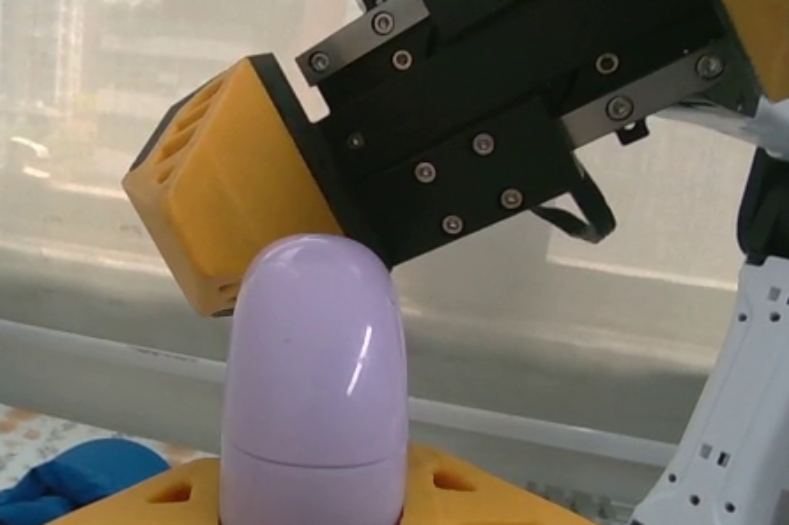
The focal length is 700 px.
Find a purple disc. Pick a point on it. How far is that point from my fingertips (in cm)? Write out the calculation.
Where the fingertips would meet: pixel (307, 492), depth ≈ 9.3 cm
Purple disc: pixel (314, 428), depth ≈ 6.7 cm
Forward = object depth - fingertip depth = 6.7 - 9.3 = -2.6 cm
Right of the fingertips ≈ 0.0 cm
Down from the fingertips ≈ -1.6 cm
Distance = √(forward² + right² + down²) = √((-2.6)² + 0.0² + (-1.6)²) = 3.1 cm
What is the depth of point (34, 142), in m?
0.87
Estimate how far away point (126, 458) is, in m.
0.67
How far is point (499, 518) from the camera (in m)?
0.07
